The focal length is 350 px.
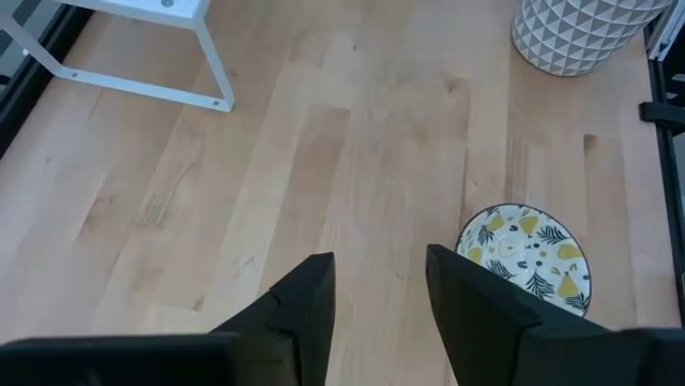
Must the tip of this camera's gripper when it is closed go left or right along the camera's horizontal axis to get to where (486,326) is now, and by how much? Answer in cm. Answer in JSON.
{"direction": "right", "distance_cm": 1.8}

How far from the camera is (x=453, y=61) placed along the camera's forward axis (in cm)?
43.7

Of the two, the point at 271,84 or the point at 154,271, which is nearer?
the point at 154,271

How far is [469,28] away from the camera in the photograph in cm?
45.8

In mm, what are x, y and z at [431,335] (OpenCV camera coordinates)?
(81, 129, 322)

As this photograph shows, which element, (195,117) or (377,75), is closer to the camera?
(195,117)

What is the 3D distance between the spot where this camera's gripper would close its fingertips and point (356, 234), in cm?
24.3

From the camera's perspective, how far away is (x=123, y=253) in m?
0.332

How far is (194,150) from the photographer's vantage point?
1.228 feet

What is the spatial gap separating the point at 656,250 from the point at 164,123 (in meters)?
0.550

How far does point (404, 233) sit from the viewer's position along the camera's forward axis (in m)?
0.355

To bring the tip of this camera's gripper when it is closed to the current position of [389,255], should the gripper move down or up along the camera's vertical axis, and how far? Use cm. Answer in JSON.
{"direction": "down", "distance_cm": 4.0}

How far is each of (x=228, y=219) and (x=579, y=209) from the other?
14.77 inches

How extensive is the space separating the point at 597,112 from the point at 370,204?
311mm

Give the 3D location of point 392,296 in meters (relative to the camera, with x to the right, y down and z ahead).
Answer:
(0.045, 0.096, 0.332)

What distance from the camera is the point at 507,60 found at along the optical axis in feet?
1.451

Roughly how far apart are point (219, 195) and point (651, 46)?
585 millimetres

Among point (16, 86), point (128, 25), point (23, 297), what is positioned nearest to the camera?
point (23, 297)

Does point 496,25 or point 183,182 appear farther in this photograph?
point 496,25

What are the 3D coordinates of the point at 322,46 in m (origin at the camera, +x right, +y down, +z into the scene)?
(-0.028, -0.188, 0.434)

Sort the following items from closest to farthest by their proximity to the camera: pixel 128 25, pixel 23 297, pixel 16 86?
1. pixel 23 297
2. pixel 16 86
3. pixel 128 25

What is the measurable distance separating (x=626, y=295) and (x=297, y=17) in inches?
19.29

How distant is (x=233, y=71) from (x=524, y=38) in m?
0.361

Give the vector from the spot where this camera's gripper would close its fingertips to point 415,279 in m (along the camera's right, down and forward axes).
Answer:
(0.059, 0.062, 0.230)

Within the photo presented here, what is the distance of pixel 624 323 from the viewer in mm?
336

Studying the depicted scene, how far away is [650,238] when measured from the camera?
14.50 inches

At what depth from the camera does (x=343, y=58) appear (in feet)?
1.406
